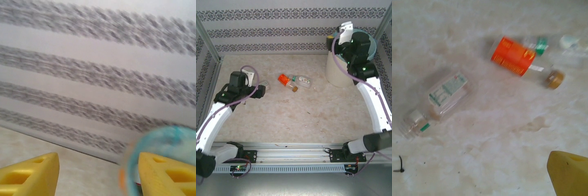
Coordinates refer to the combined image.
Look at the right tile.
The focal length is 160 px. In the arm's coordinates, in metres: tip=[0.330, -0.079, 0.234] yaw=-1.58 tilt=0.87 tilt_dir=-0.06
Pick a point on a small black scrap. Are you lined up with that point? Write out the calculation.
Small black scrap: at (401, 170)
Where the gripper would land, going straight down: (460, 165)
Error right in the picture ≈ -0.105 m
Error up in the picture ≈ -0.009 m
Picture right, in the arm's axes = (cos(yaw), sin(yaw)) = (cos(-1.58), sin(-1.58)) = (-0.009, -1.000)
Picture up, in the arm's axes = (-sin(yaw), cos(yaw)) = (1.000, -0.009)
Move = error right * picture right + error up * picture up = -0.105 * (-0.009, -1.000) + (-0.009) * (1.000, -0.009) = (-0.008, 0.105) m
Target = tip + move = (0.330, -0.079) + (-0.008, 0.105) = (0.322, 0.026) m
Length of the move = sqrt((-0.008)^2 + 0.105^2) = 0.105 m
Lined up (within 0.02 m)? 0.105 >= 0.02, so no
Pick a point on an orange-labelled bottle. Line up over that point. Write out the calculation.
Orange-labelled bottle: at (516, 56)
Where the gripper would land, going straight down: (460, 165)
Error right in the picture ≈ 0.105 m
Error up in the picture ≈ 0.198 m
Picture right, in the arm's axes = (cos(yaw), sin(yaw)) = (cos(-1.58), sin(-1.58)) = (-0.009, -1.000)
Picture up, in the arm's axes = (-sin(yaw), cos(yaw)) = (1.000, -0.009)
Move = error right * picture right + error up * picture up = 0.105 * (-0.009, -1.000) + 0.198 * (1.000, -0.009) = (0.197, -0.107) m
Target = tip + move = (0.330, -0.079) + (0.197, -0.107) = (0.527, -0.186) m
Length of the move = sqrt(0.197^2 + (-0.107)^2) = 0.224 m
Lined up to begin with (within 0.02 m)? 0.224 >= 0.02, so no
